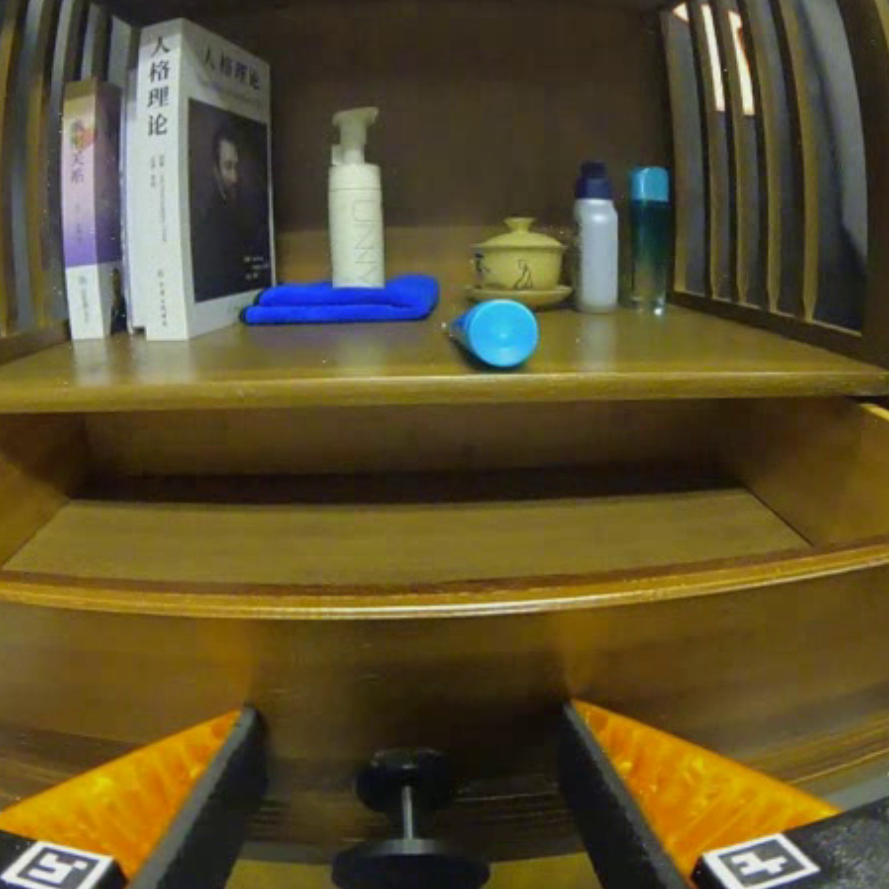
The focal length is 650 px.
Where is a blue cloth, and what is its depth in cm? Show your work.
Location: (319, 301)
Edges: (253, 304), (437, 295)
Span in pixels = sqrt((437 - 253)**2 + (304 - 295)**2) = 184 px
True span ~ 14.0 cm
Distance = focal length * true span / span in pixels = 650 * 14.0 / 184 = 49.5 cm
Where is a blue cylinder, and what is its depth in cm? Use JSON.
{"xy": [495, 327], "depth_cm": 28.0}
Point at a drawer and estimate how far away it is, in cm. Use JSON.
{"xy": [822, 654], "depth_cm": 13.3}
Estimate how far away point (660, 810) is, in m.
0.090
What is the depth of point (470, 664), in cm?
13.1
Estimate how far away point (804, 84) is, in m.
0.301
